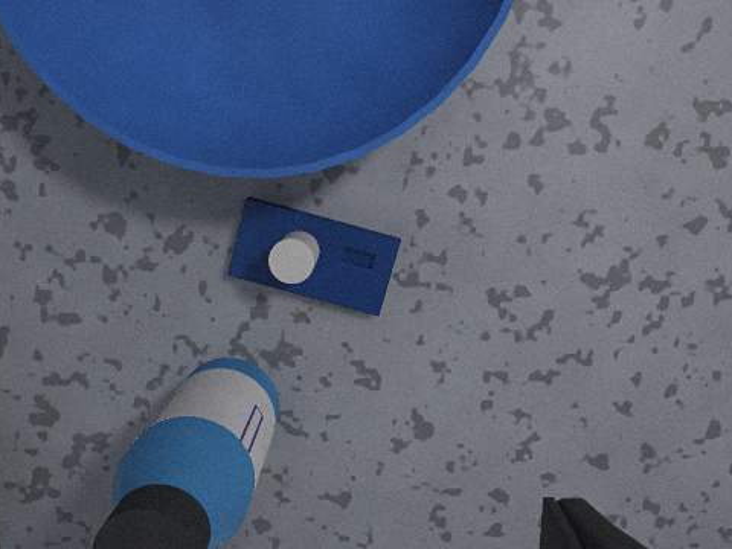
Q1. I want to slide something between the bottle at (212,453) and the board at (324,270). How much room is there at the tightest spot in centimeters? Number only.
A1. 3.8

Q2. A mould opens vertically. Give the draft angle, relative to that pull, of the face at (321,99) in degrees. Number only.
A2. 47

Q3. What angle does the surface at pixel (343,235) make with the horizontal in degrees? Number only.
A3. 1

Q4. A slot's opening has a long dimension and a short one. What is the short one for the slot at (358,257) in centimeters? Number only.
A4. 0.6

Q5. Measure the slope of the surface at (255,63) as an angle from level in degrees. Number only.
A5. 11

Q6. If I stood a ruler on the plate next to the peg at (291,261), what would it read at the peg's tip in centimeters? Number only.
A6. 2.7

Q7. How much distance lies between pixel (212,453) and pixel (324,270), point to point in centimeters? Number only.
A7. 9.0

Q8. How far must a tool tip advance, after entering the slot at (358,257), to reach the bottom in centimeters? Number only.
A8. 0.3

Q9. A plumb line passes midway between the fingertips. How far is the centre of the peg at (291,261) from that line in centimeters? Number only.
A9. 2.9

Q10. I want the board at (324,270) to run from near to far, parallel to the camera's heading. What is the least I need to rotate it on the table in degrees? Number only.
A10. 71

